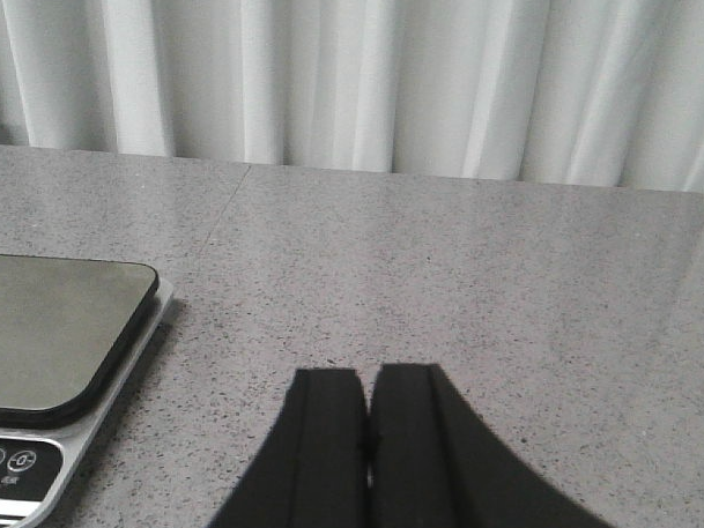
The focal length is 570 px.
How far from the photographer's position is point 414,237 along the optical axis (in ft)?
1.790

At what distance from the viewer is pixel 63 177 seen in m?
0.618

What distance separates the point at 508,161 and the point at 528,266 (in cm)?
22.6

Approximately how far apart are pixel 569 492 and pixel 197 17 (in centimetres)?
59.3

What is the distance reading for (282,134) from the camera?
692mm

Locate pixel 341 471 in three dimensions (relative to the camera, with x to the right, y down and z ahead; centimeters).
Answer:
(-0.1, 2.8, 7.9)

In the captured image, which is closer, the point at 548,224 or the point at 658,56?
the point at 548,224

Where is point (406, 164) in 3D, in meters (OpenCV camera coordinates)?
(0.068, -0.125, 0.713)

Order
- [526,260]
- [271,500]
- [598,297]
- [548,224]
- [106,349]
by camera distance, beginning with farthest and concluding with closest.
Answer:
[548,224] > [526,260] > [598,297] > [106,349] > [271,500]

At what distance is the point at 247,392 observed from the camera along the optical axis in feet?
1.148

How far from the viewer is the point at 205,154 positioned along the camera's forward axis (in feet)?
2.348

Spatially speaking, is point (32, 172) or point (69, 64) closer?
point (32, 172)

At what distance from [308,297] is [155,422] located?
0.155 metres

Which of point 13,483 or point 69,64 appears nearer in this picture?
point 13,483

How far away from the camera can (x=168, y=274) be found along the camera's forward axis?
0.461m

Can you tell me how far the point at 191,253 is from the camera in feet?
1.611

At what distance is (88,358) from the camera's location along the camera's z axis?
0.314m

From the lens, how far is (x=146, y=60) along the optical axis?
2.088 feet

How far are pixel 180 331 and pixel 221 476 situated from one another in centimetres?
13.0

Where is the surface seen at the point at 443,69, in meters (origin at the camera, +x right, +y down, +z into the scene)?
(0.105, -0.224, 0.655)

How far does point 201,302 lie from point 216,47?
1.170ft

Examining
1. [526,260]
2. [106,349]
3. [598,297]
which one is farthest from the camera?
[526,260]

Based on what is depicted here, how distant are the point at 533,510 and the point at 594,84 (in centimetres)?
67.6
